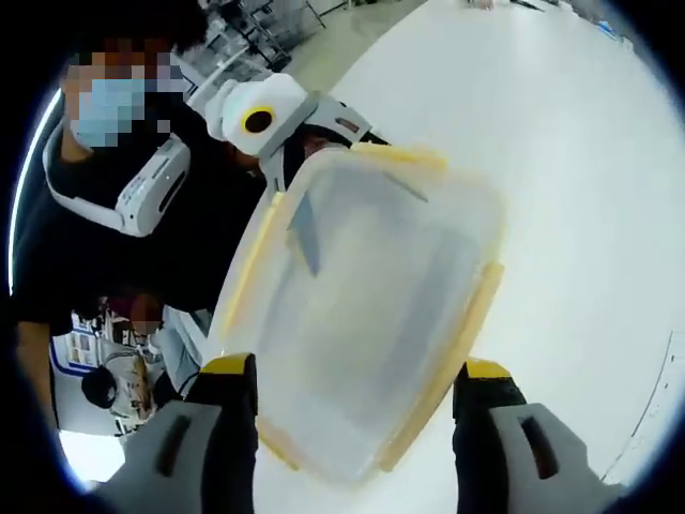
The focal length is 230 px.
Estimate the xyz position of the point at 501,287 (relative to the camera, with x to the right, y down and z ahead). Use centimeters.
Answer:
(11.5, 2.0, 15.0)

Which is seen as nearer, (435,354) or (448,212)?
(435,354)

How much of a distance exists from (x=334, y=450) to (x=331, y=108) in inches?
12.27

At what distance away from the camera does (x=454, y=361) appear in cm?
8.9

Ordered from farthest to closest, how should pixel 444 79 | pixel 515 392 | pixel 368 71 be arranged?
pixel 368 71
pixel 444 79
pixel 515 392

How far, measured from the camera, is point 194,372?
79.5 cm

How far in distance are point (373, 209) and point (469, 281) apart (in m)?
0.110

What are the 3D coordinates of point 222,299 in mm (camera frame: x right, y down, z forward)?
(-184, 52, 274)

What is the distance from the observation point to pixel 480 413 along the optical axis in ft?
0.190

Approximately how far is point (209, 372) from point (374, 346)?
13.2 cm

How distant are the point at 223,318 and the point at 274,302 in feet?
0.337

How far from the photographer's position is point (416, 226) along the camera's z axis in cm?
19.1

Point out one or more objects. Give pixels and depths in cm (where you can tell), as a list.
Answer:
- yellow-rimmed lid (376, 312): 18.7 cm
- white table (578, 161)

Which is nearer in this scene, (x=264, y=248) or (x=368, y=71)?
(x=264, y=248)

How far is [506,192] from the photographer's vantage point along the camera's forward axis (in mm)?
163

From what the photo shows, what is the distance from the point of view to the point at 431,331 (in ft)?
0.541

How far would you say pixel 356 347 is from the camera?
185 millimetres

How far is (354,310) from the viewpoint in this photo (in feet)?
0.640
